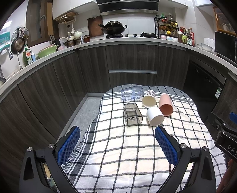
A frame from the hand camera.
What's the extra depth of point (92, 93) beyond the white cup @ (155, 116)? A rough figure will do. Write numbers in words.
one thousand twenty-six millimetres
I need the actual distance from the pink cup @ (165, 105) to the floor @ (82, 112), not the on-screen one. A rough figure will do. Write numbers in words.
one thousand thirty-four millimetres
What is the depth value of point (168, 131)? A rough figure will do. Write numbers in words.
three hundred twenty-six millimetres
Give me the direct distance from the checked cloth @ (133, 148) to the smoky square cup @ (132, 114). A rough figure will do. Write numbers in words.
one hundred forty-five millimetres
